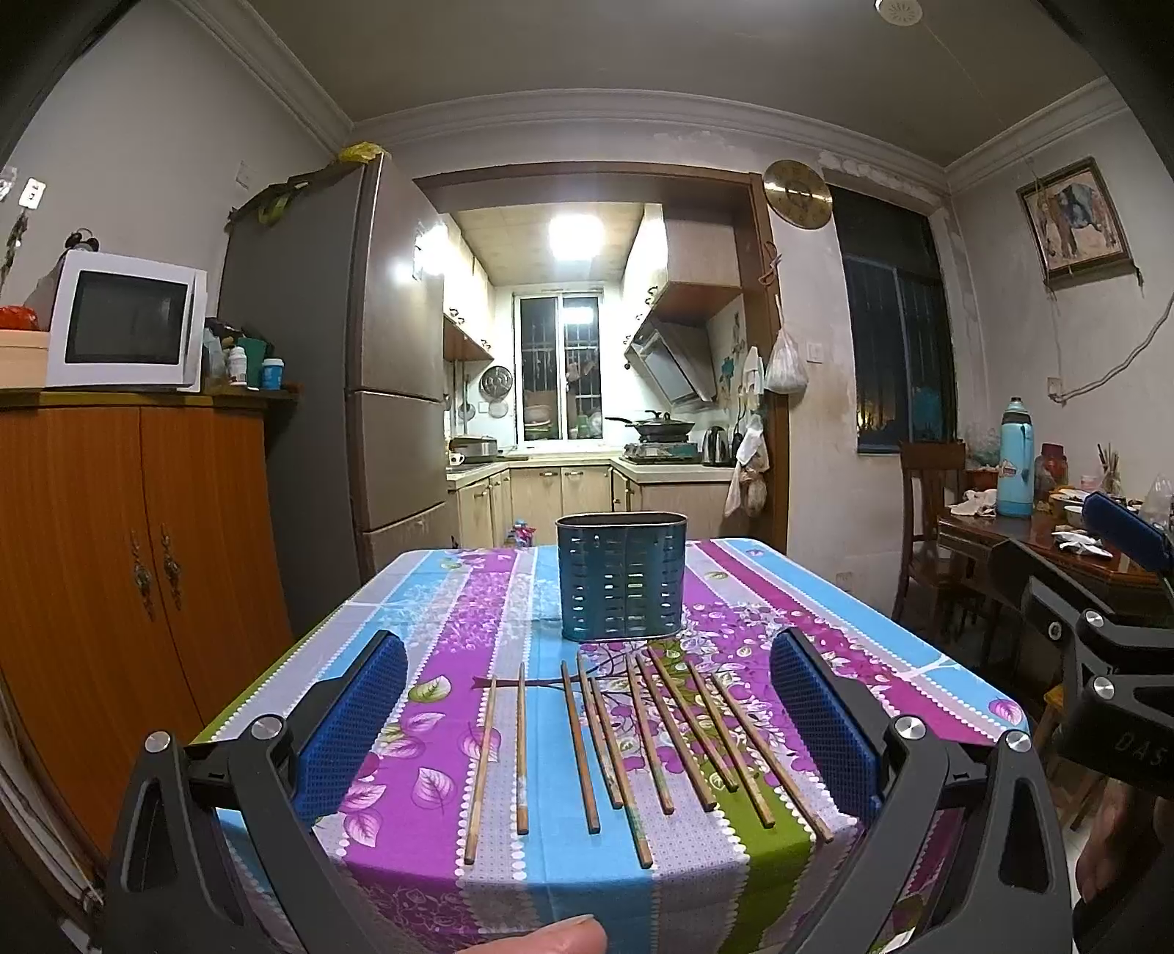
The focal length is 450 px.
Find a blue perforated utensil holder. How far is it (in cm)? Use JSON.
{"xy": [621, 564], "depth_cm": 49.8}
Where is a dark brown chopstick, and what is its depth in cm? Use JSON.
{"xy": [706, 746], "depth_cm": 30.7}
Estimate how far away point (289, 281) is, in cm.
94.9
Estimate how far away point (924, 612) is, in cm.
159.9
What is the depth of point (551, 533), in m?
3.491
